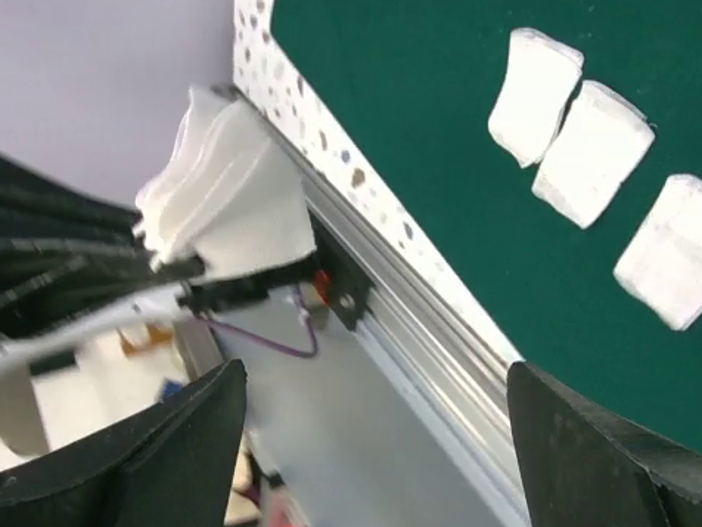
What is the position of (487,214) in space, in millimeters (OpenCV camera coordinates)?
(92, -32, 388)

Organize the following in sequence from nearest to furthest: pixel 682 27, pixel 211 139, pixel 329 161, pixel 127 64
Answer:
pixel 211 139, pixel 682 27, pixel 329 161, pixel 127 64

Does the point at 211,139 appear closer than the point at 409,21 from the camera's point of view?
Yes

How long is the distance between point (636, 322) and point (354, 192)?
0.29m

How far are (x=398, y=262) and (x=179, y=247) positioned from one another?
1.137 ft

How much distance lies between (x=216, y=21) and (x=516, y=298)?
1.781 feet

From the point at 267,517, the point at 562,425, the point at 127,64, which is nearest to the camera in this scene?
the point at 562,425

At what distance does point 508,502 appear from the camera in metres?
0.44

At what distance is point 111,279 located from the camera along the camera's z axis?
0.651ft

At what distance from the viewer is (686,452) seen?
0.08 m

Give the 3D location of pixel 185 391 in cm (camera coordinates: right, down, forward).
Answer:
(-3.3, 2.6, 11.6)

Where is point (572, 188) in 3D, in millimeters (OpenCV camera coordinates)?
(125, -42, 322)

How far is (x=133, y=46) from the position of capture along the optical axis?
2.281 feet

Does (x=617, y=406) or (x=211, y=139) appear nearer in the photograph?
(x=211, y=139)

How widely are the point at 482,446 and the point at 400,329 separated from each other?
125 mm

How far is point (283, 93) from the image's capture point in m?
0.61

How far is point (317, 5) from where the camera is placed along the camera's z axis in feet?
1.67

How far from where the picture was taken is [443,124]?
406 millimetres

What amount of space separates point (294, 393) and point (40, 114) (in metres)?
0.46

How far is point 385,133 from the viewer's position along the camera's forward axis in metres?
0.47

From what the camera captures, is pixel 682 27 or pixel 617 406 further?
pixel 617 406

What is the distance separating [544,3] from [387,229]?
9.20 inches

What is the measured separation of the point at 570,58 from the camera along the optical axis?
1.004 ft
